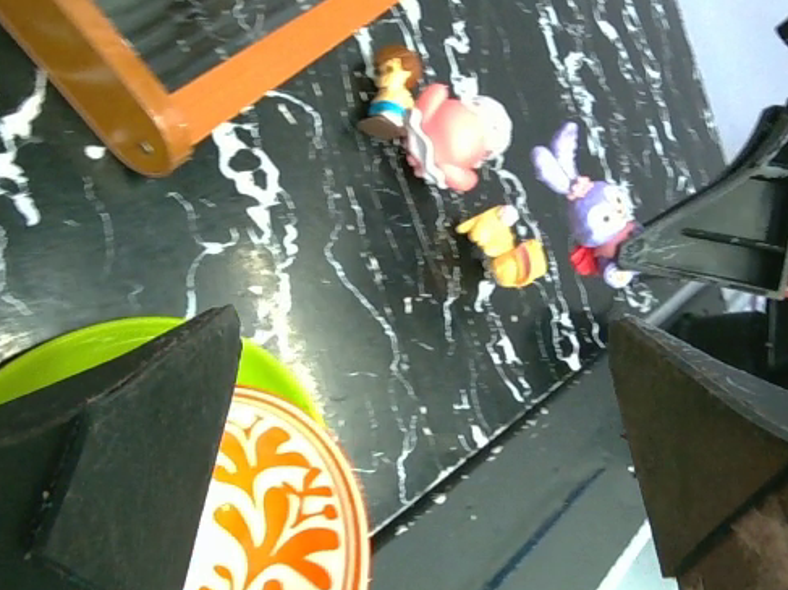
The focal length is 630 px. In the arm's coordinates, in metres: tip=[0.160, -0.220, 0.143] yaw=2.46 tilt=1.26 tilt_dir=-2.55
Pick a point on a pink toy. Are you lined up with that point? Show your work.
Pink toy: pixel (455, 134)
Spot straight below the gripper: (189, 361)
Gap right in the picture ≈ 0.115 m
Gap up in the picture ≈ 0.126 m
Picture right, in the arm's axes = (cos(yaw), sin(yaw)) = (cos(2.46), sin(2.46)) = (-0.777, 0.630)
Picture up, in the arm's axes = (-sin(yaw), cos(yaw)) = (-0.630, -0.777)
Move = gap right × picture right + gap up × picture up = 0.115 × (-0.777, 0.630) + 0.126 × (-0.630, -0.777) = (-0.169, -0.025) m
Goal = tip + move = (0.160, -0.220) + (-0.169, -0.025) = (-0.009, -0.245) m
Length of the move = √((-0.169)² + (-0.025)²) = 0.171 m
Lined up (within 0.02 m)? 0.171 ≥ 0.02, so no
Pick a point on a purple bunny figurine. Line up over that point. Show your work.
Purple bunny figurine: pixel (602, 223)
Spot straight below the gripper: (189, 361)
Gap right in the picture ≈ 0.172 m
Gap up in the picture ≈ 0.078 m
Picture right, in the arm's axes = (cos(yaw), sin(yaw)) = (cos(2.46), sin(2.46)) = (-0.777, 0.630)
Picture up, in the arm's axes = (-sin(yaw), cos(yaw)) = (-0.630, -0.777)
Move = gap right × picture right + gap up × picture up = 0.172 × (-0.777, 0.630) + 0.078 × (-0.630, -0.777) = (-0.183, 0.048) m
Goal = tip + move = (0.160, -0.220) + (-0.183, 0.048) = (-0.023, -0.172) m
Length of the move = √((-0.183)² + 0.048²) = 0.189 m
Already lined up (within 0.02 m)? 0.189 ≥ 0.02, so no
